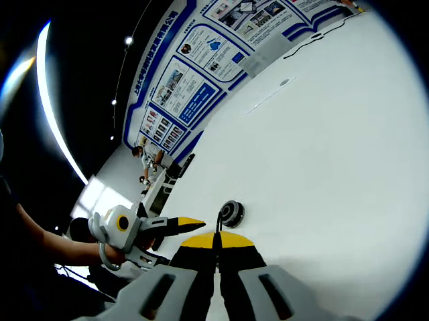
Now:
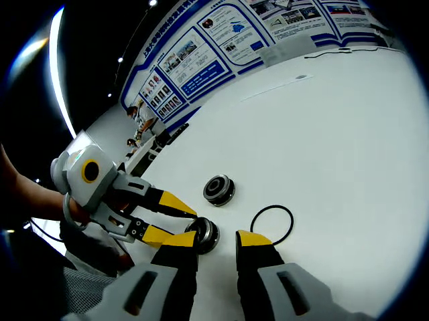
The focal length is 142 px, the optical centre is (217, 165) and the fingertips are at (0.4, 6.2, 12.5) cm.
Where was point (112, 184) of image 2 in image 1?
[139, 228]
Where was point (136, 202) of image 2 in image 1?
[161, 236]
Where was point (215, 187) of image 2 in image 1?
[227, 212]
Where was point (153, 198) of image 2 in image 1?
[173, 224]
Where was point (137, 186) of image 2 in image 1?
[159, 222]
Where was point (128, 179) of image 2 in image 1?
[150, 220]
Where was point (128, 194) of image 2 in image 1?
[153, 230]
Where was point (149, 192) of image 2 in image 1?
[169, 221]
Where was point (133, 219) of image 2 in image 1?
[158, 257]
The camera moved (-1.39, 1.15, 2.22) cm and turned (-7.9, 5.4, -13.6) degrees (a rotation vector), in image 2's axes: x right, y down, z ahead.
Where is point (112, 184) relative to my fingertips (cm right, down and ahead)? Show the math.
Same point in image 1: (139, 228)
Lens distortion: too large to triangulate
Depth ≈ 15.5 cm
Right of the camera ≈ -14.4 cm
Down from the camera ≈ 2.6 cm
Offset = (right, down, depth) - fingertips = (-14.4, 2.6, 15.5) - (0.4, 6.2, 12.5) = (-14.8, -3.6, 3.0) cm
Between the fingers? no
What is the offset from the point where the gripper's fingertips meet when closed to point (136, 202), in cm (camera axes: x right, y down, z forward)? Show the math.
Same point in image 1: (161, 236)
Lens distortion: too large to triangulate
Depth ≈ 17.0 cm
Right of the camera ≈ -11.2 cm
Down from the camera ≈ 5.2 cm
Offset = (right, down, depth) - fingertips = (-11.2, 5.2, 17.0) - (0.4, 6.2, 12.5) = (-11.6, -1.0, 4.5) cm
Between the fingers? no
